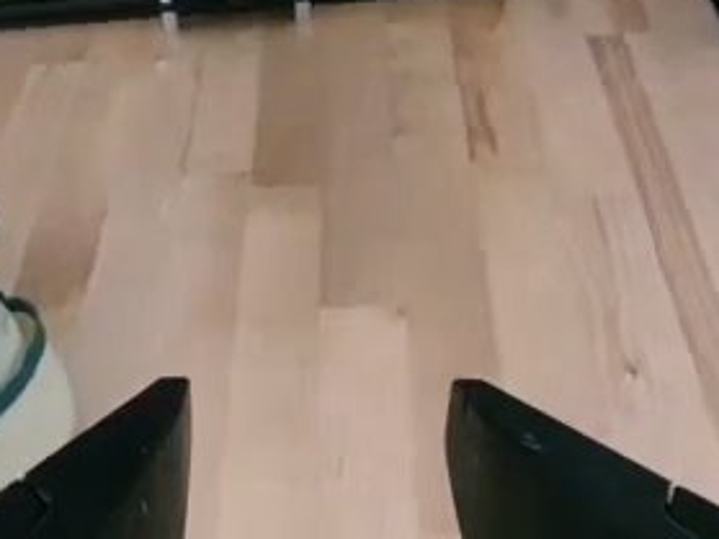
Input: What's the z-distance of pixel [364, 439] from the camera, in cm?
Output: About 43 cm from the camera.
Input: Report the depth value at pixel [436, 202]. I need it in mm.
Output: Around 532 mm.
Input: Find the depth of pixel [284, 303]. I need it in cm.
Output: It's roughly 48 cm from the lens.
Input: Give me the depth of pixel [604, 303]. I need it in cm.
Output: 48 cm.
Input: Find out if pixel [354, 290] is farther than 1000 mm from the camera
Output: no
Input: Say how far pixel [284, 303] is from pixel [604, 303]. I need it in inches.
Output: Around 7 in, point to point.
